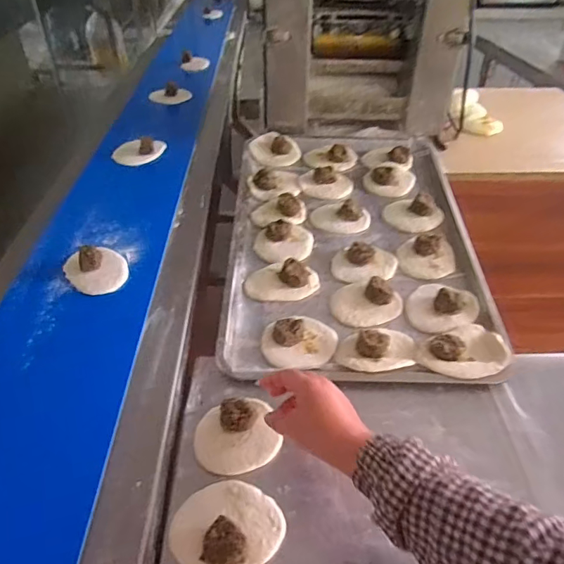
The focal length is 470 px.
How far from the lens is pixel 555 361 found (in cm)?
63.5

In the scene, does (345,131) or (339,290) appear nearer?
(339,290)

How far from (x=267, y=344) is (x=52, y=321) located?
0.286 metres

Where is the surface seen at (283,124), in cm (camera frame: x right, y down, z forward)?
(0.2, -34.8, 102.9)

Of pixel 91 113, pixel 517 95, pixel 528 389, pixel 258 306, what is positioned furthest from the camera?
pixel 91 113

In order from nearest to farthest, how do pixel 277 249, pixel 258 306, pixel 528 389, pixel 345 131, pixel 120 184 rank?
pixel 528 389
pixel 258 306
pixel 277 249
pixel 120 184
pixel 345 131

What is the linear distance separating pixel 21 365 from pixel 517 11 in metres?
2.721

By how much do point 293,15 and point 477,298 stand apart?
623mm

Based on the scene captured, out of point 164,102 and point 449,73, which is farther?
point 164,102

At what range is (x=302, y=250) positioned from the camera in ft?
2.569

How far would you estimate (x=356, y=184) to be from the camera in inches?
36.37

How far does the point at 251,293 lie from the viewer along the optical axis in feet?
2.326

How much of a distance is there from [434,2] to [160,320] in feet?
2.504

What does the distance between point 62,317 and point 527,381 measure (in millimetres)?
616

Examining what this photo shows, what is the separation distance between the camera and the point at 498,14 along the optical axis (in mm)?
2360

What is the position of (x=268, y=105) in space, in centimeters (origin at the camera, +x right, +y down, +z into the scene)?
(-2.9, -38.0, 100.3)

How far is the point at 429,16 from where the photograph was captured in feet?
2.903

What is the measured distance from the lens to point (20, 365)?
55.8 cm

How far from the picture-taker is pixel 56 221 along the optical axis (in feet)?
2.595

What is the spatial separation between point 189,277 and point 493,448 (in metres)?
0.463

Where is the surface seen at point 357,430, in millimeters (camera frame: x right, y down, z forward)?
(70, 138, 433)

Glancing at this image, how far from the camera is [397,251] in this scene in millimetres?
786

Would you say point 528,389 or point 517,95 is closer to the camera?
point 528,389
